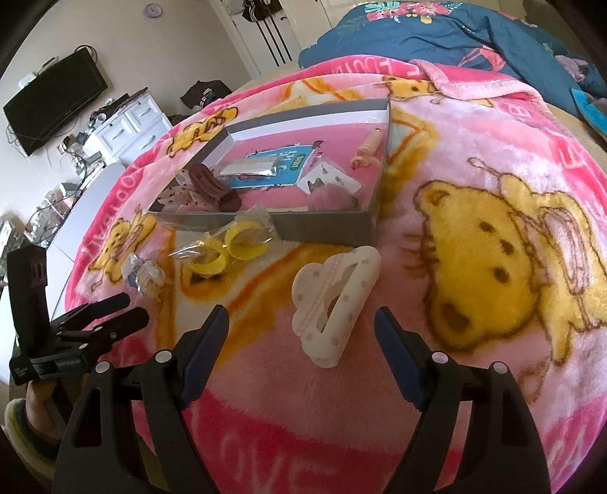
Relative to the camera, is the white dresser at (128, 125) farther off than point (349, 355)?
Yes
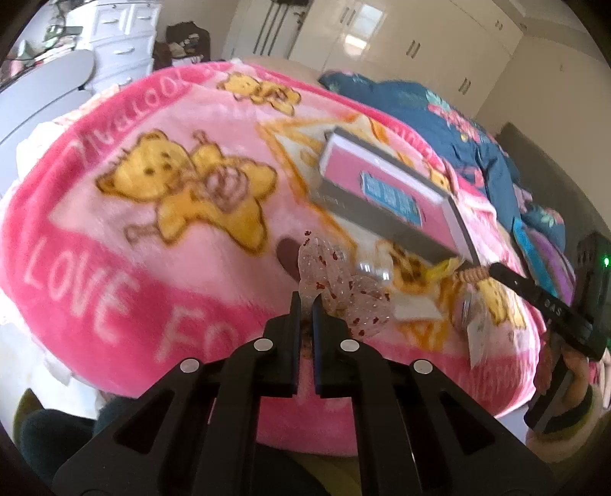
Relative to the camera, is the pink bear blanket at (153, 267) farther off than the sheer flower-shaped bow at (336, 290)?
Yes
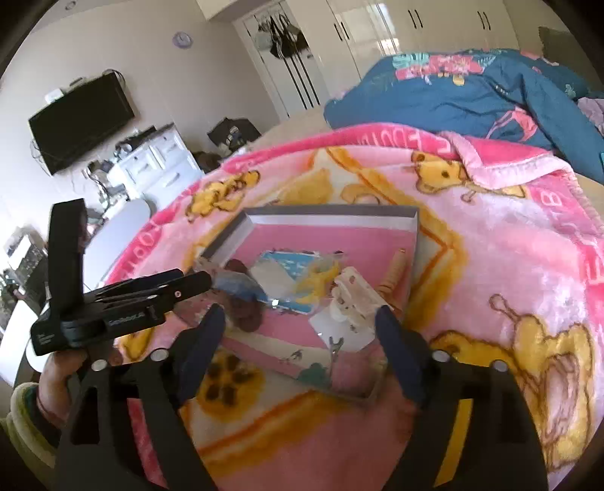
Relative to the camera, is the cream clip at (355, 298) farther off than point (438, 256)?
No
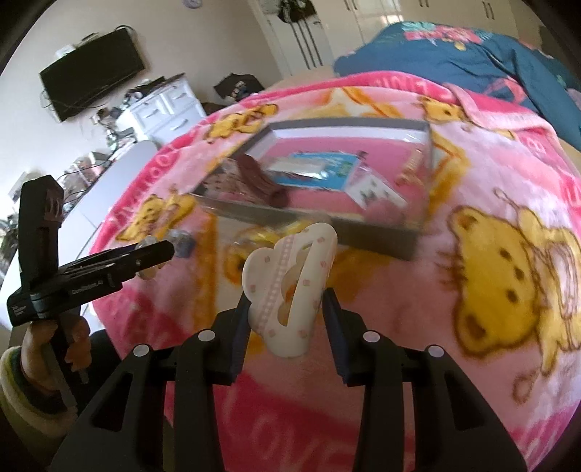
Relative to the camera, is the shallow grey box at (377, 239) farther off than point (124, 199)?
No
